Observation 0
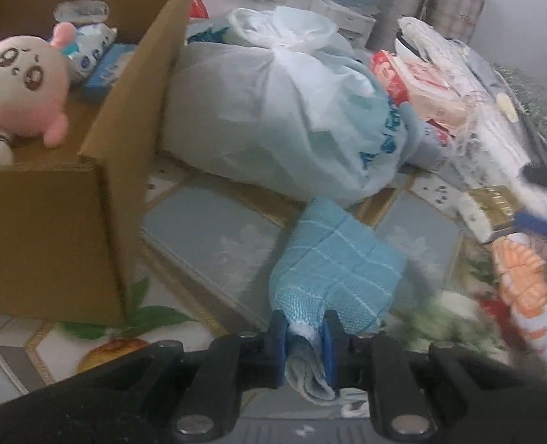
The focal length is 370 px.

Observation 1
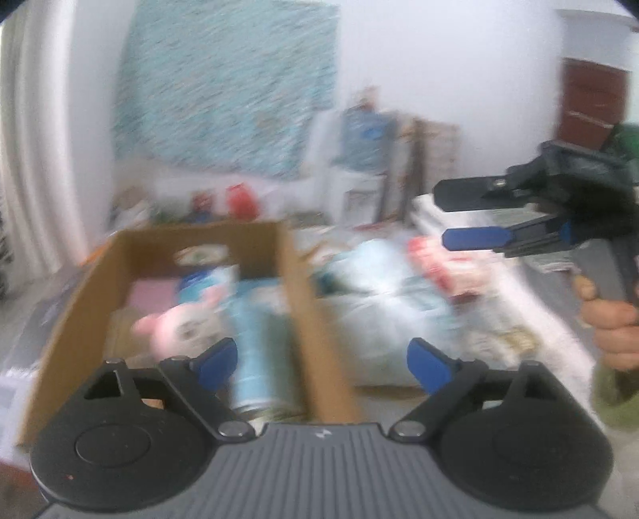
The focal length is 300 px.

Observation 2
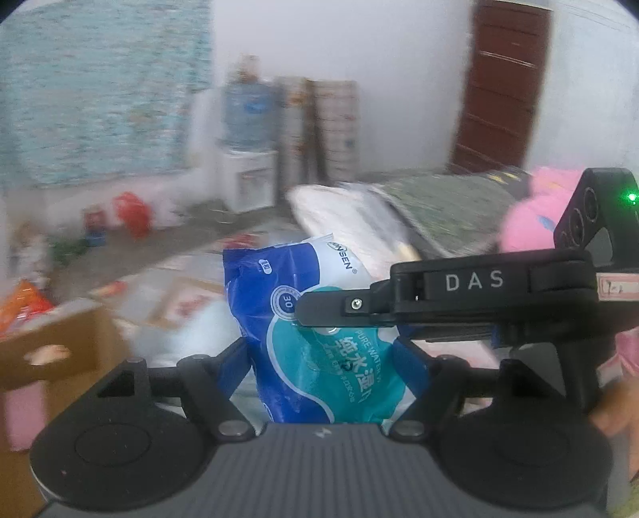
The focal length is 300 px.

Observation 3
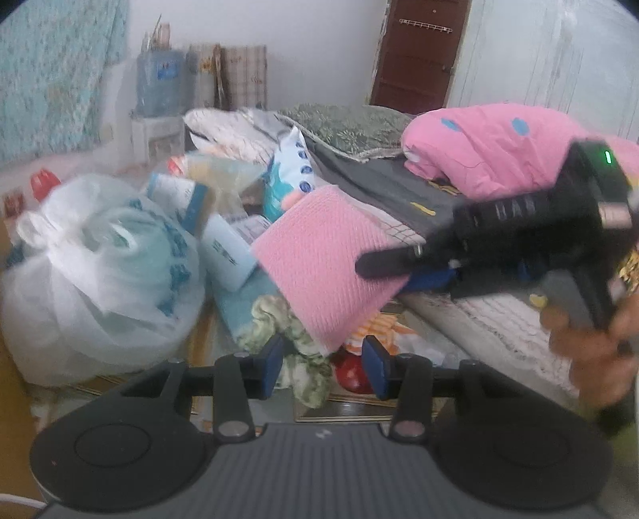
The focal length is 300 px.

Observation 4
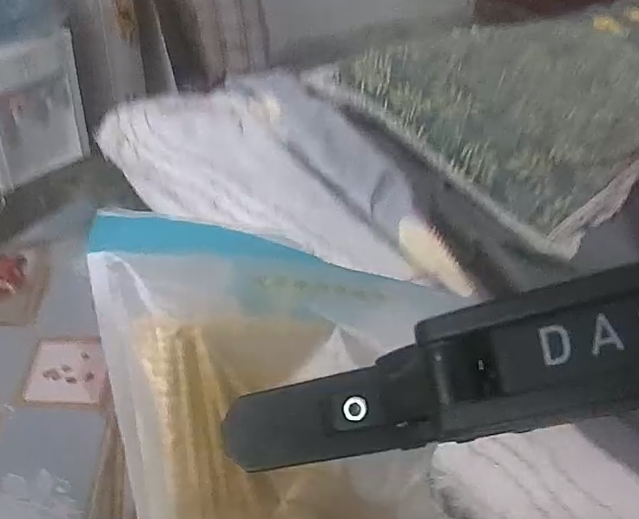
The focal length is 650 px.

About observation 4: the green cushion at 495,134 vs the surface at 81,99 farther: the surface at 81,99
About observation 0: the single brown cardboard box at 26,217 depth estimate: 11.4 centimeters
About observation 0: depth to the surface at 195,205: 25.9 centimeters
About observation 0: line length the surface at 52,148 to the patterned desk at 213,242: 16.6 centimeters
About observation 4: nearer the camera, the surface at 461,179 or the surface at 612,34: the surface at 461,179
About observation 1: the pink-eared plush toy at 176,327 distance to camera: 28.7 centimeters
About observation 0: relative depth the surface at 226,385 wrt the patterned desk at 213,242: -16.7 centimeters
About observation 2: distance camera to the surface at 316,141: 171.9 centimeters
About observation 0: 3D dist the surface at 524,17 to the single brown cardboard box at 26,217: 240.9 centimeters
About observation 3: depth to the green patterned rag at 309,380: 20.2 centimeters
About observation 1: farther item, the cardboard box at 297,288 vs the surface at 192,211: the surface at 192,211
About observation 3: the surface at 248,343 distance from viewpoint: 20.4 centimeters
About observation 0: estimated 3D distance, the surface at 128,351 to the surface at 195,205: 11.7 centimeters
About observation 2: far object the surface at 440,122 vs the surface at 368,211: the surface at 440,122
